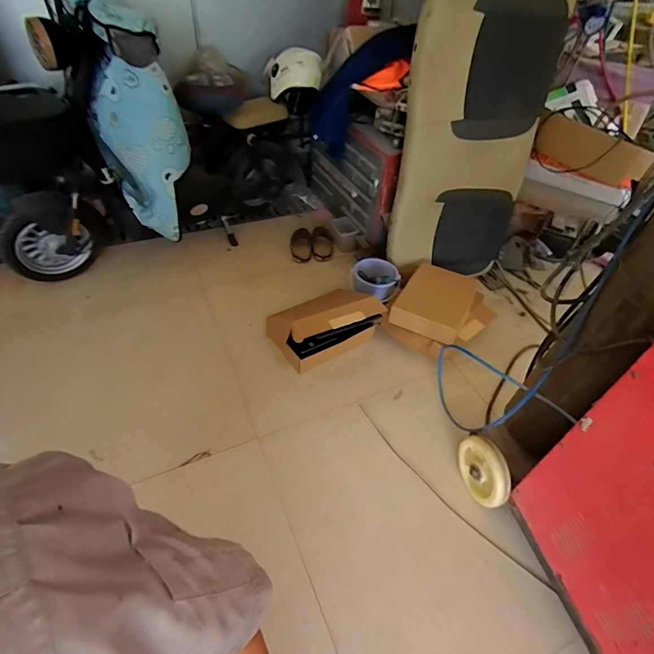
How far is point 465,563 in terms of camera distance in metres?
1.054

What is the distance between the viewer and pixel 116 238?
189.8cm

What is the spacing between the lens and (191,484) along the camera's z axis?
1135 mm

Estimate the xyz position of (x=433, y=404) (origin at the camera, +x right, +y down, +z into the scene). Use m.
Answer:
(0.385, 0.281, 1.388)

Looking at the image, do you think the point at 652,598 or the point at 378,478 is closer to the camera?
the point at 652,598

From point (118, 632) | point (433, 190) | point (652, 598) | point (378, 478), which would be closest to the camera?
point (118, 632)

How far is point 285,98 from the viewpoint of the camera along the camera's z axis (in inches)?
74.74

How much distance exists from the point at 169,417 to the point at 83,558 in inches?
49.77

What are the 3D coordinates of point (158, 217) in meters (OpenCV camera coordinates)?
(-0.681, -0.445, 1.557)

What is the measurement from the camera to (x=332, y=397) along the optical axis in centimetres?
139.0

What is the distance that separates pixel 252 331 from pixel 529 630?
4.127 ft

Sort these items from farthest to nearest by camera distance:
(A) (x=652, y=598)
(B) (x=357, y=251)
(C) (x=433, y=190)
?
(B) (x=357, y=251)
(C) (x=433, y=190)
(A) (x=652, y=598)

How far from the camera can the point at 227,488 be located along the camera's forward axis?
1130mm

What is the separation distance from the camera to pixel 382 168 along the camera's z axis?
1759mm

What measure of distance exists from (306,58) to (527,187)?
116.1 cm

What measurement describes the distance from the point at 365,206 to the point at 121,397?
1391mm

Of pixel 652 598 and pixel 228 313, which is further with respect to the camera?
pixel 228 313

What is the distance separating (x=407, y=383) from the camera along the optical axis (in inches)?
57.48

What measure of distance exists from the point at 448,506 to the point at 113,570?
3.738 feet

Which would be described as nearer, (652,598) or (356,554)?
(652,598)

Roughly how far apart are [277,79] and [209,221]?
31.07 inches

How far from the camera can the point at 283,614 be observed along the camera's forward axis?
0.929 metres

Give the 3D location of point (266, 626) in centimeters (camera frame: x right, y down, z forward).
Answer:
(-14.3, 71.1, 91.4)
